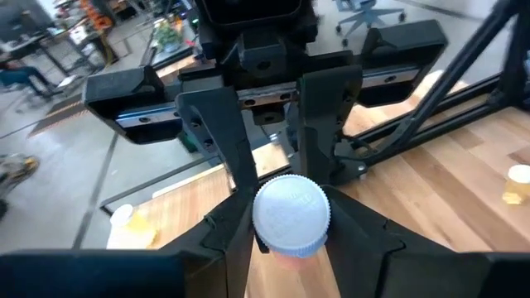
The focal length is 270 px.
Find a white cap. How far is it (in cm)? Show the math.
Location: (291, 211)
Opposite edges: (291, 175), (291, 256)
Size in pixels = 256 - 175 = 81 px
True size ≈ 2.7 cm
Depth = focal length × true size / size in pixels = 270 × 2.7 / 81 = 9.0 cm
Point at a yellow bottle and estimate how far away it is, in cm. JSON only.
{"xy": [516, 194], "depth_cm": 36.9}
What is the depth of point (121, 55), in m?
4.76
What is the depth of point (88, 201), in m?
2.28
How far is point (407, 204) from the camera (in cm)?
42.9
